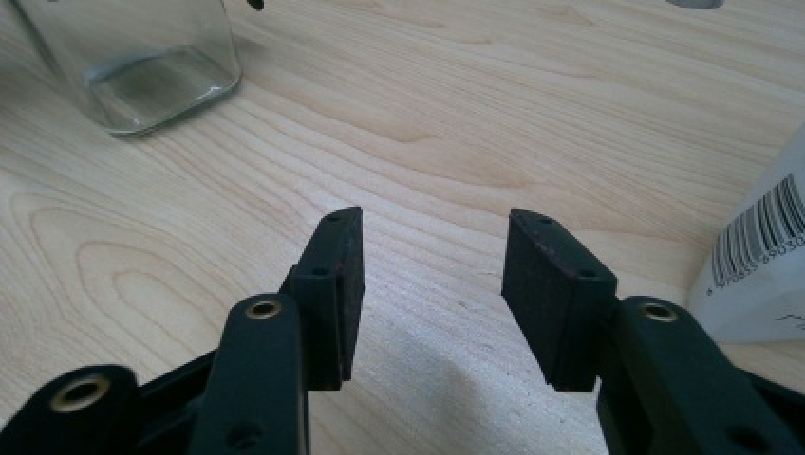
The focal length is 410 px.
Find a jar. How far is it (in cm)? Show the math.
Location: (143, 65)
Endpoints: (54, 68), (240, 68)
Apparent span = 240 - 54 = 186 px
Real span ~ 9.7 cm
Distance = focal length * real span / apparent span = 410 * 9.7 / 186 = 21.4 cm
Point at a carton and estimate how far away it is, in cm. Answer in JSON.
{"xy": [760, 256], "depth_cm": 11.7}
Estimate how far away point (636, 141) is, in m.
0.198
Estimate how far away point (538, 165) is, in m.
0.185
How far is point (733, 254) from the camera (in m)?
0.128
